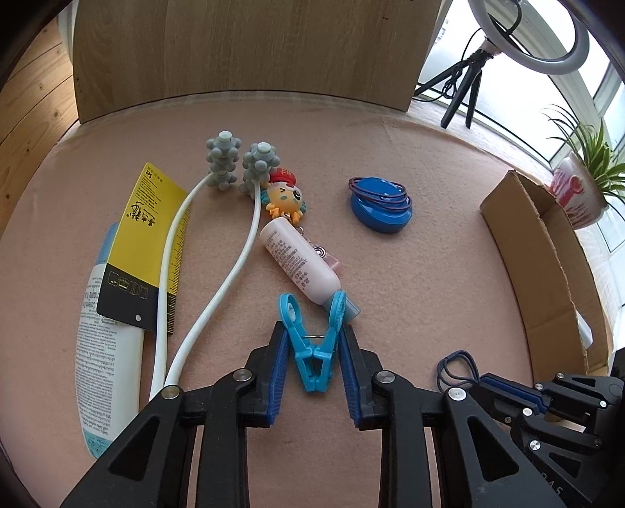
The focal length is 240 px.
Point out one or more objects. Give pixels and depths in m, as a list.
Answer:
- pink bottle [299, 264]: 0.129 m
- blue clothes peg [315, 348]: 0.113 m

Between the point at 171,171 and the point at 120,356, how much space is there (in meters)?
0.151

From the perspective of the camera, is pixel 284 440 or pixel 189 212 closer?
pixel 284 440

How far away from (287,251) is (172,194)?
0.086 metres

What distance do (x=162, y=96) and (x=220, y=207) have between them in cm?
25.6

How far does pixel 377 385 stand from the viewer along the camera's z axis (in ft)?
0.250

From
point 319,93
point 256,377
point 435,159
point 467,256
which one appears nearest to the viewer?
point 256,377

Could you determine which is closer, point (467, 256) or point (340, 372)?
point (340, 372)

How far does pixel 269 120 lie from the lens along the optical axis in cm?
22.2

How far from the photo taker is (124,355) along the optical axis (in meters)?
0.082

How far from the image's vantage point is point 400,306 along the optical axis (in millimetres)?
148

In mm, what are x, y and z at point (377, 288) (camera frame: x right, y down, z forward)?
(41, 14, 151)

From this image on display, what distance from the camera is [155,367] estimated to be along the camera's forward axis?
9.3 cm

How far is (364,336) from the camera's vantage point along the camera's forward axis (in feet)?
0.441

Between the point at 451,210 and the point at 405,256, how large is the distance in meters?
0.095

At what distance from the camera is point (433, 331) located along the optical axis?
144mm

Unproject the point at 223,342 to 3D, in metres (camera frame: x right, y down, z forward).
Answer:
(-0.048, 0.041, 0.118)

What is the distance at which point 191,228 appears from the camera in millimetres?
145
